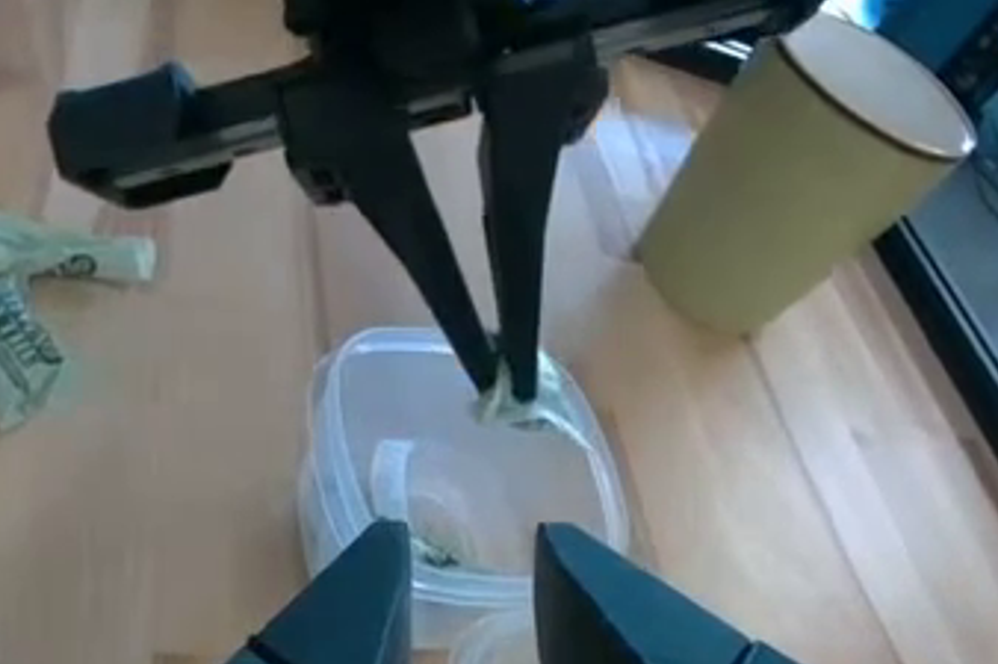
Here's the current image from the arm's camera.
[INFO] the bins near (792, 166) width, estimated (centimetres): 8.5
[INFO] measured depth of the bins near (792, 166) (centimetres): 38.0
